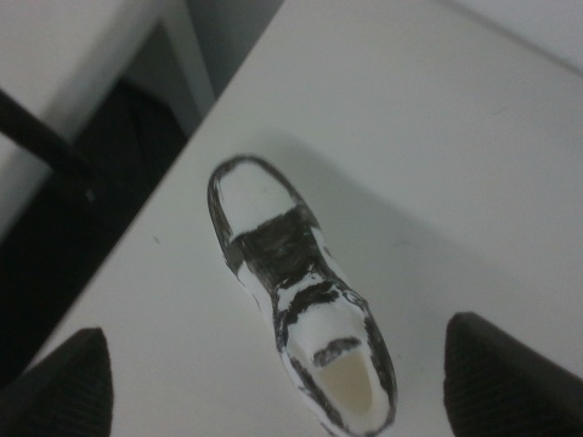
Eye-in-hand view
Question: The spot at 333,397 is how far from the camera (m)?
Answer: 0.244

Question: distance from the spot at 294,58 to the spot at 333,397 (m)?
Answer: 0.207

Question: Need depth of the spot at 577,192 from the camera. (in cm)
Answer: 32.9

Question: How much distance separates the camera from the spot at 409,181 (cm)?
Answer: 32.9

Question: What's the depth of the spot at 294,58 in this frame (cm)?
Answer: 34.6

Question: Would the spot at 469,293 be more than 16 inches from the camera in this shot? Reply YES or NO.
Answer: NO.

